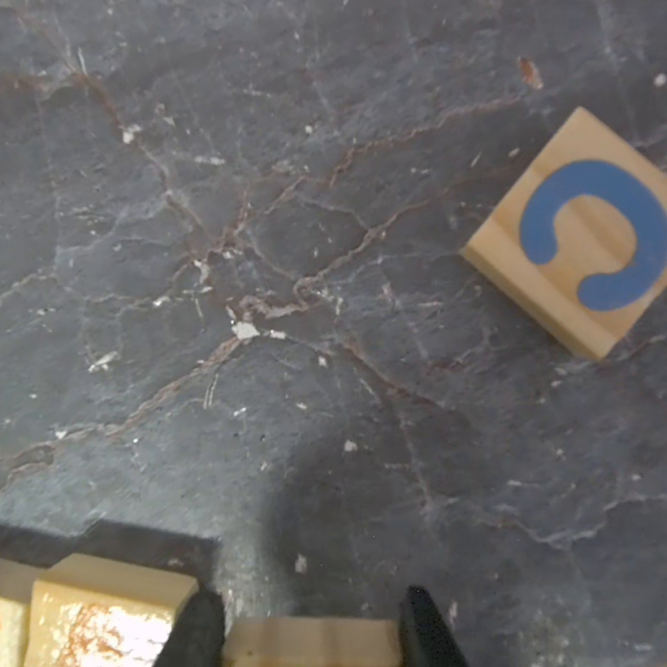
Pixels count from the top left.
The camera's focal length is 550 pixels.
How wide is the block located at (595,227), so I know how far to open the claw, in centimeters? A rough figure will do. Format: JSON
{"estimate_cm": 3}
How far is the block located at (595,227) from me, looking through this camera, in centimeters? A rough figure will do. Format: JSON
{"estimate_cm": 10}
